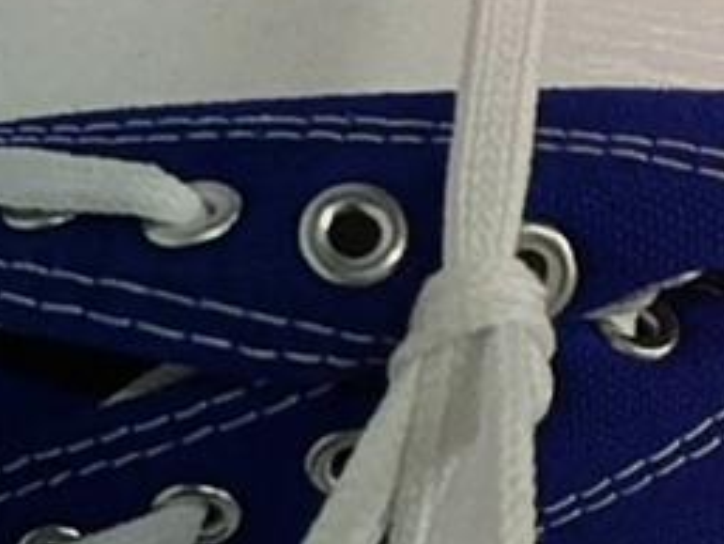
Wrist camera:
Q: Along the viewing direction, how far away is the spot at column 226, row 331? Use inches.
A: 3.4 inches.
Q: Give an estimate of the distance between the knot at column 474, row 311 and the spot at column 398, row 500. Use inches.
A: 0.6 inches.
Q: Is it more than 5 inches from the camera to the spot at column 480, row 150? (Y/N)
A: N.
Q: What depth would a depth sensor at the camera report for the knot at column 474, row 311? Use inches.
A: 3.1 inches.
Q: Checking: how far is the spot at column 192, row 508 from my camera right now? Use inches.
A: 3.6 inches.
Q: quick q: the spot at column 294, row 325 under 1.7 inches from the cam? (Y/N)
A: N.
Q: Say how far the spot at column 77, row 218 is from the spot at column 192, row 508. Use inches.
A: 1.2 inches.
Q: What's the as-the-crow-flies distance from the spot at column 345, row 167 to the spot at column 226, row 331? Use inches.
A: 0.7 inches.
